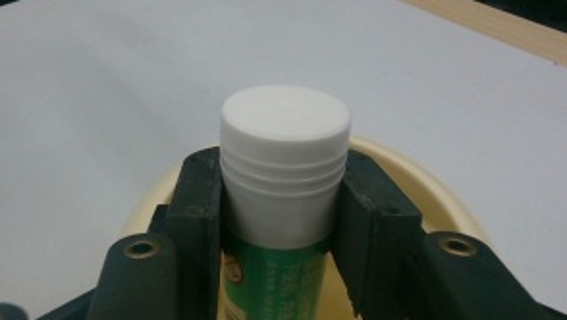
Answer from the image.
When the glue stick near column 284, row 168 and the point at column 191, row 118 are compared by distance to the camera, the closer is the glue stick near column 284, row 168.
Compared with the point at column 365, row 195, the point at column 43, row 257 is farther from the lens by 4.8 inches.
When the point at column 560, row 18 and the point at column 176, row 43 are compared by camera distance, the farther is the point at column 560, row 18.
The distance separating the point at column 560, row 18 and the glue stick near column 284, row 168 is roughly 65.8 inches.
In the real scene, the point at column 91, row 195 and the point at column 43, row 257 are separated by 1.7 inches, point to point.
Seen from the camera, the point at column 151, row 132 lies at a depth of 10.7 inches.
The vector from the point at column 365, row 195 to the point at column 176, row 43 has a length of 12.1 inches.
